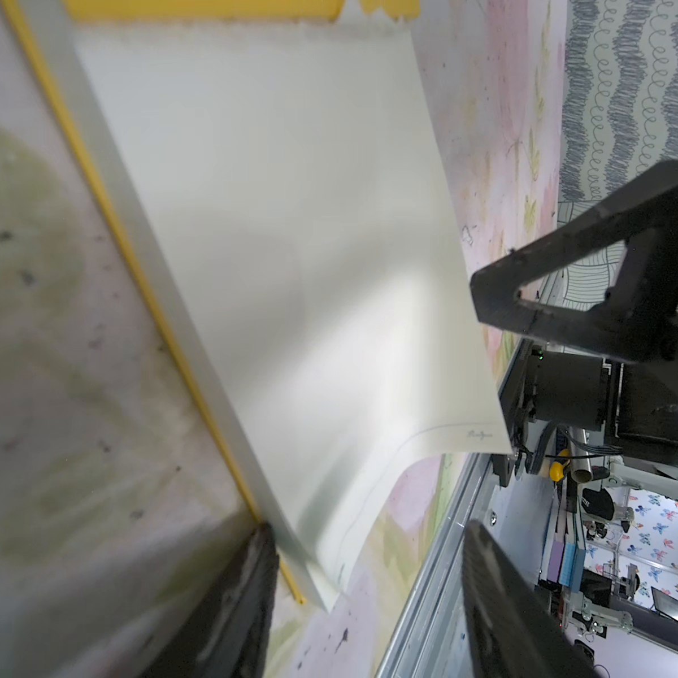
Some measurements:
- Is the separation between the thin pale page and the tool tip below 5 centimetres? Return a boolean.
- False
